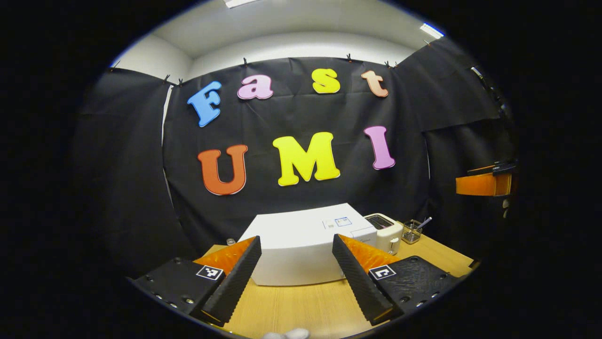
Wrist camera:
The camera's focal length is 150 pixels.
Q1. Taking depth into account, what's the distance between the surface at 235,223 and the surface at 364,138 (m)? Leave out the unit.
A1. 0.892

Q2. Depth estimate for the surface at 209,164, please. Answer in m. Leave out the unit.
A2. 0.704

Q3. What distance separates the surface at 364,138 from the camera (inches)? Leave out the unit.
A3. 30.9

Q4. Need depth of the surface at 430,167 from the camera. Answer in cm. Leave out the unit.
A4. 73.4

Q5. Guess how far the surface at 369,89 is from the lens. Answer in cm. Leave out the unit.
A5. 78.6

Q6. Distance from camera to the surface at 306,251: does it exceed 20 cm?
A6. yes

